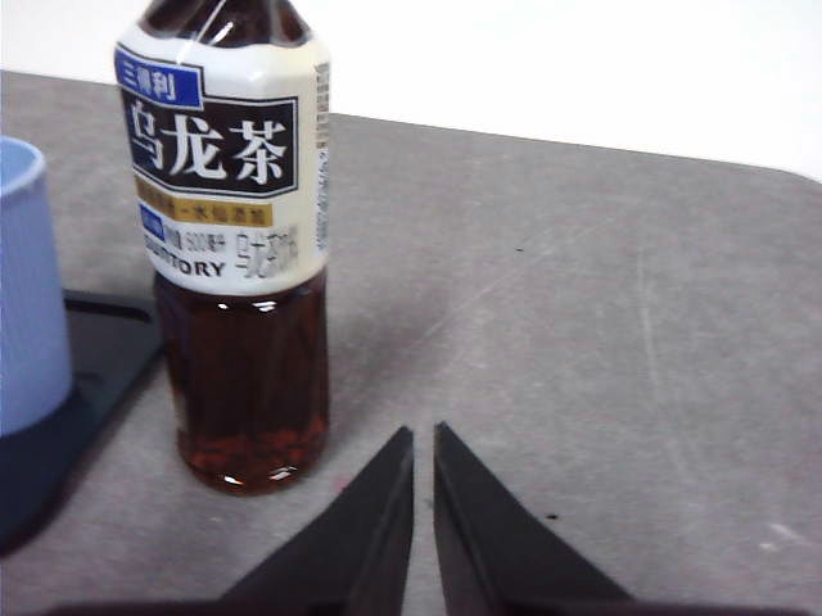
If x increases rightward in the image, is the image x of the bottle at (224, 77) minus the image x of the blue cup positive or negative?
positive

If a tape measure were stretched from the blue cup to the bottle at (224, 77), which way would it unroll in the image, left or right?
right

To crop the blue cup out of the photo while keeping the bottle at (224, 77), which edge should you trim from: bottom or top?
bottom

